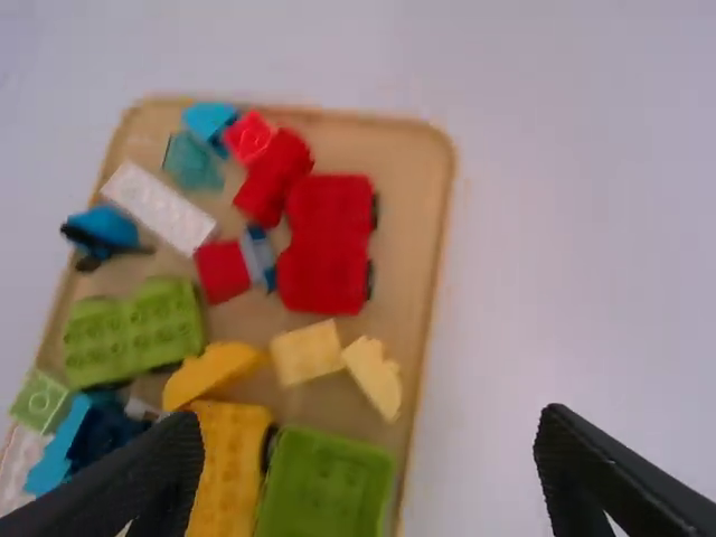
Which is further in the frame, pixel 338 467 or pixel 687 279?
pixel 687 279

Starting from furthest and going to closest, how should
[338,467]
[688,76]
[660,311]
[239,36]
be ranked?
1. [239,36]
2. [688,76]
3. [660,311]
4. [338,467]

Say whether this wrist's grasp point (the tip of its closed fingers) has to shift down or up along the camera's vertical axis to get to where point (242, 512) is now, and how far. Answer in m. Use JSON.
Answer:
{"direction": "down", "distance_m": 0.099}

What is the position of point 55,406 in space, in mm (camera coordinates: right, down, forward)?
(-197, 84, 272)

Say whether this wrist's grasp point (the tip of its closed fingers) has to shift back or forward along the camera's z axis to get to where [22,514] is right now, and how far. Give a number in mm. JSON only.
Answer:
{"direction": "back", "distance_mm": 39}

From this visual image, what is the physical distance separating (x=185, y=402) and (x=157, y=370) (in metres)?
0.041

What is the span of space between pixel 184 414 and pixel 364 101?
290mm

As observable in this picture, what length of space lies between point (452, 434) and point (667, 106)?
10.47 inches

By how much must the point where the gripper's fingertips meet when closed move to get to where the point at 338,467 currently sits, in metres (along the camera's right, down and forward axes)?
(-0.016, 0.071, 0.142)

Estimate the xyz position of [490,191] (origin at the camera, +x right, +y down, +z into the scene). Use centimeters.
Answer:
(8.5, -5.6, 30.1)

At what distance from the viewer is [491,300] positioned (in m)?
0.286

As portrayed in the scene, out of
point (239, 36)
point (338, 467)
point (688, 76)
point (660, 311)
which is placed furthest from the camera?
point (239, 36)

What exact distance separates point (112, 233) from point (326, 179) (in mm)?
157

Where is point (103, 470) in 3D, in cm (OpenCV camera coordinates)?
(-4.0, 3.0, 6.6)

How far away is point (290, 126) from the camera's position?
33.0 cm

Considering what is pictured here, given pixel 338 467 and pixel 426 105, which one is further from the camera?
pixel 426 105

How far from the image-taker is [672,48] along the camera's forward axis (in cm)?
30.7

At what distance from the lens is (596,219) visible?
0.288m

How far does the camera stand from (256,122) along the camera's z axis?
0.980ft

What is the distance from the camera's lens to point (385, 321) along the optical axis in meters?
0.288

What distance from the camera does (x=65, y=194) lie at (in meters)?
0.346

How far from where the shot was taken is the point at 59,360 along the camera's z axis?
311mm

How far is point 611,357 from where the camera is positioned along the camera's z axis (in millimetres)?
268

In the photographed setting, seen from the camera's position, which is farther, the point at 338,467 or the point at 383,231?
the point at 383,231

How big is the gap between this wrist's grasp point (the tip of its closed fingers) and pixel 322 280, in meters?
0.187

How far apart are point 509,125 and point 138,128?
287 mm

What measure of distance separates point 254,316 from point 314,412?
77 millimetres
